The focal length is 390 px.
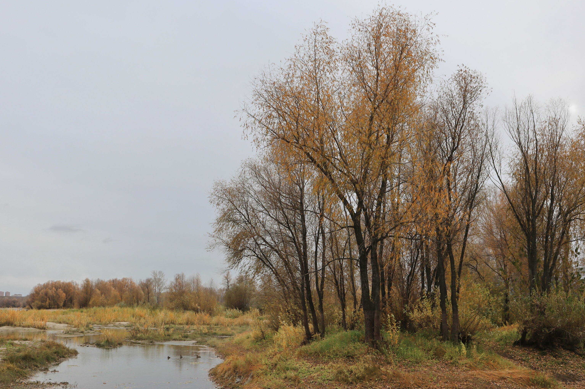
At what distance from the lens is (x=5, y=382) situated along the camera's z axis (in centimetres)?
1327

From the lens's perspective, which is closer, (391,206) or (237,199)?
(391,206)

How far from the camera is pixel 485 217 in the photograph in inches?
1167

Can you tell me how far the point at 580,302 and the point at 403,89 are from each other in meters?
10.6

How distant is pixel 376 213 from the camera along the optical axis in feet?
41.5

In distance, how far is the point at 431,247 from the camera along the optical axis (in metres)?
15.5

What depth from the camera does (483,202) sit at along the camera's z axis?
95.0 ft

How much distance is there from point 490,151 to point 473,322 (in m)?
7.52

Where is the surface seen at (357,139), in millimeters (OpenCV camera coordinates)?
(2102, -1775, 12776)

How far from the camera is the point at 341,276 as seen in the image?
18918 millimetres

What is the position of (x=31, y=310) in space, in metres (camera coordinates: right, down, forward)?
(-29.28, 13.05, 43.86)

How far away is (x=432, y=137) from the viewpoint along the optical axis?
1540 centimetres

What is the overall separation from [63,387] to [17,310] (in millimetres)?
36510

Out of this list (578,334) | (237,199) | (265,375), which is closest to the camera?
(265,375)

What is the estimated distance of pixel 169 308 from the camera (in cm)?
4795

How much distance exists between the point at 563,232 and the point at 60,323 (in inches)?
1609

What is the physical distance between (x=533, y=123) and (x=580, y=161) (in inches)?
144

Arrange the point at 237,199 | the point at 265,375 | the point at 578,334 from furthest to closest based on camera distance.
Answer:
the point at 237,199
the point at 578,334
the point at 265,375

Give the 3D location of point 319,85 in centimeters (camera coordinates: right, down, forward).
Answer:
(94, -378, 1374)

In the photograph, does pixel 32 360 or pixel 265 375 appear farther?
pixel 32 360

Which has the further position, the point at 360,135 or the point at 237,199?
the point at 237,199

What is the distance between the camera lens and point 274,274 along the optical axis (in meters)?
19.6

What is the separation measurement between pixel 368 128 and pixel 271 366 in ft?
27.9
